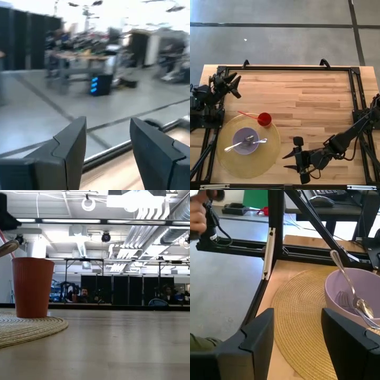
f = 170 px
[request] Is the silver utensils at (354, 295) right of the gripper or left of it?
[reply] right
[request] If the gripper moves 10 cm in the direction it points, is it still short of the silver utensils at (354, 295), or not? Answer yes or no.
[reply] Yes.
